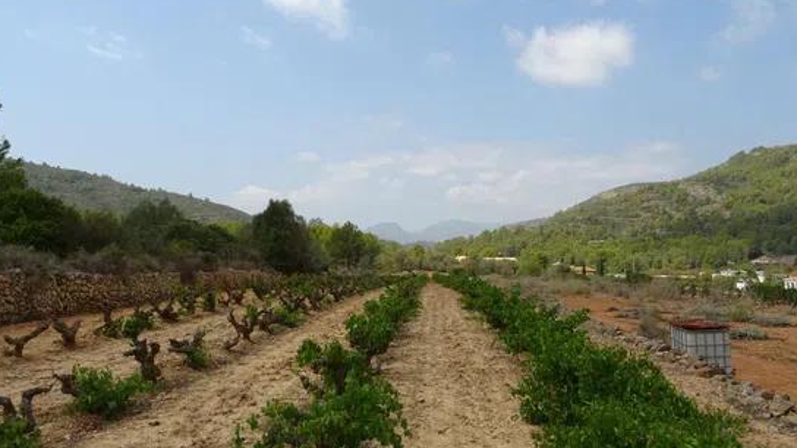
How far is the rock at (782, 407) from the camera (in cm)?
794.7
